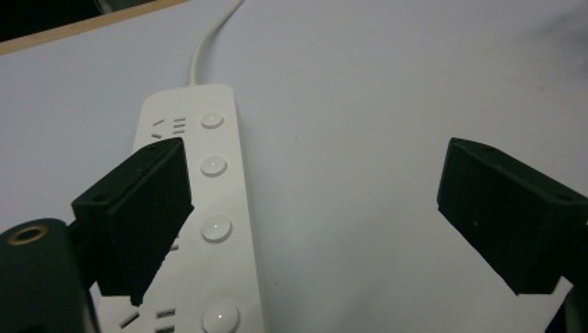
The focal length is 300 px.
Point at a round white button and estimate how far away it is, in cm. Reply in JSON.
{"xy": [217, 226], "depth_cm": 14.7}
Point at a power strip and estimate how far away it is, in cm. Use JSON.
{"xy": [203, 296], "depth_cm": 12.6}
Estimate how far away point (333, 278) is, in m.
0.163
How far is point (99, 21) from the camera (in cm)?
43.5
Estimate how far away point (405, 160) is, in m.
0.219
